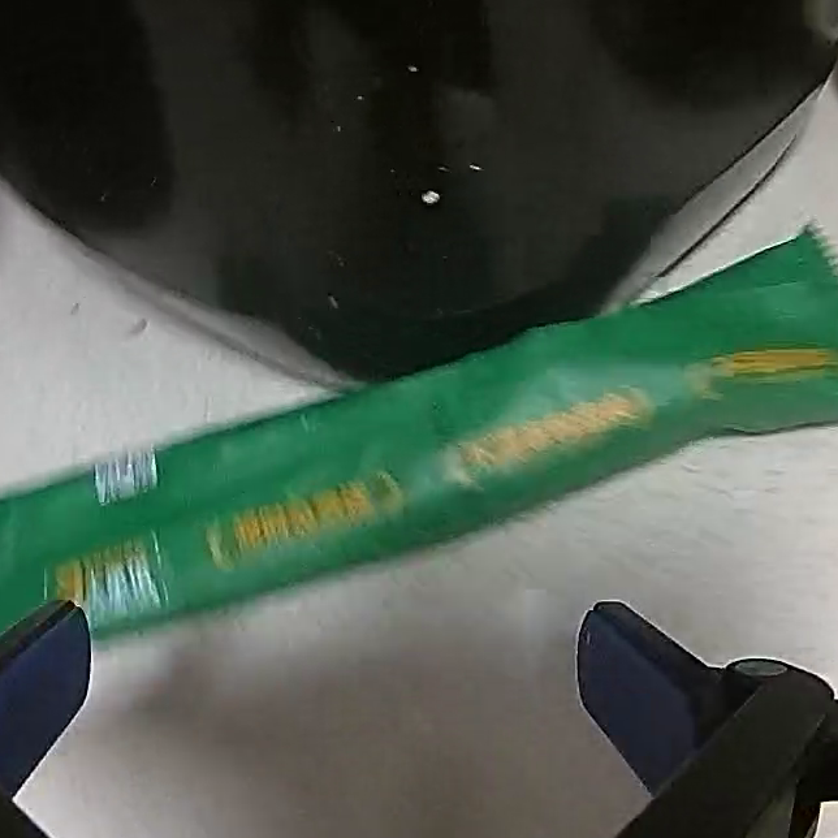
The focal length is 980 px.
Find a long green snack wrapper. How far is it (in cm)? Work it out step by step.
Pixel: (255, 508)
Endpoints: (387, 382), (439, 542)
Apparent size = √((439 - 387)² + (542 - 382)²) = 168 px
Real size ≈ 3.9 cm
Depth = focal length · real size / apparent size = 980 · 3.9 / 168 = 22.8 cm
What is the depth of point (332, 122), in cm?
19.8
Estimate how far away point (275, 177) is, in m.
0.210
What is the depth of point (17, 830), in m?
0.064
